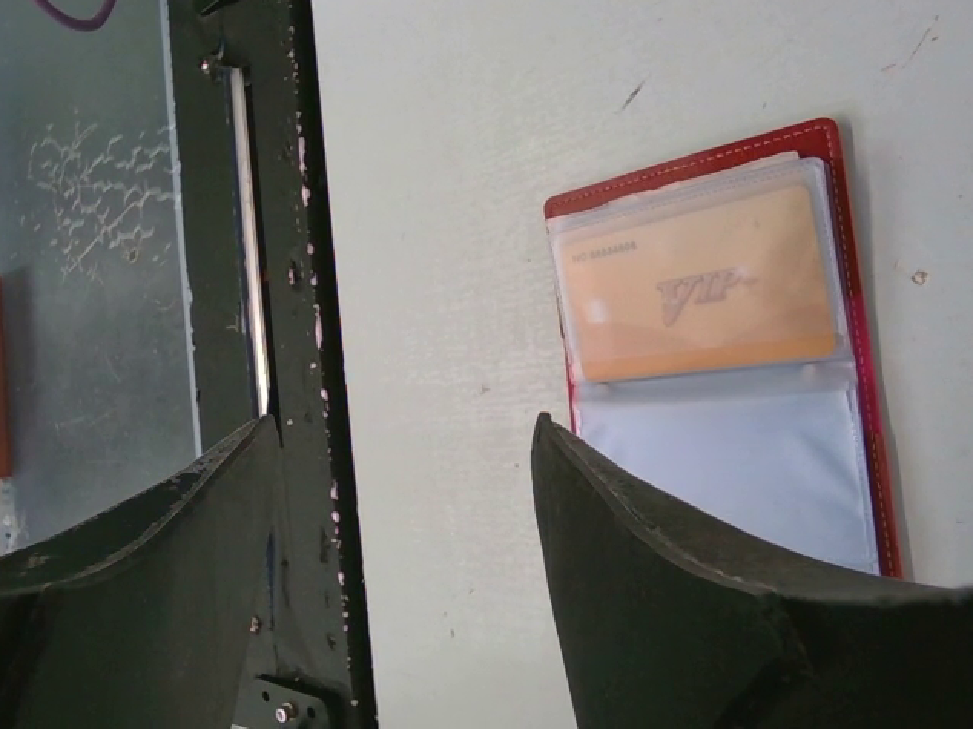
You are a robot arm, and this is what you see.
the gold card at 694,287 measured length - 9 cm.
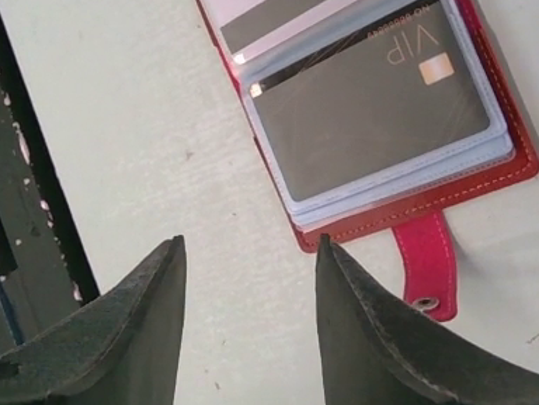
the grey VIP card at 375,100 measured length - 9 cm.
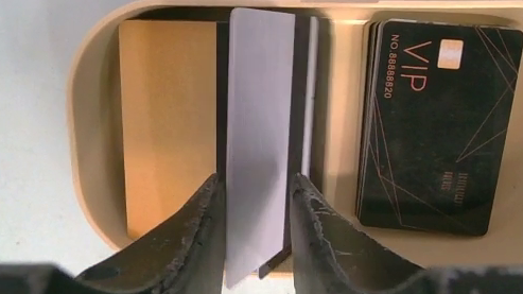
the dark card at 442,66 measured length - 8 cm.
